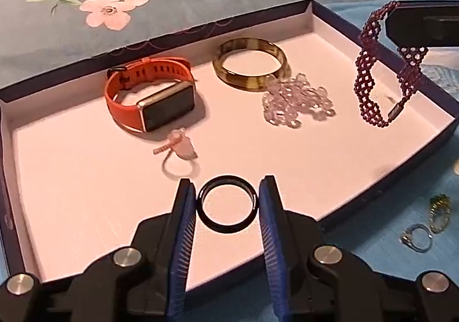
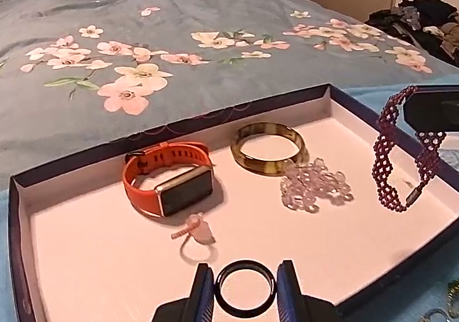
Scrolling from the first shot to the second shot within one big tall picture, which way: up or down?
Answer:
up
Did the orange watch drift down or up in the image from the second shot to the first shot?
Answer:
up
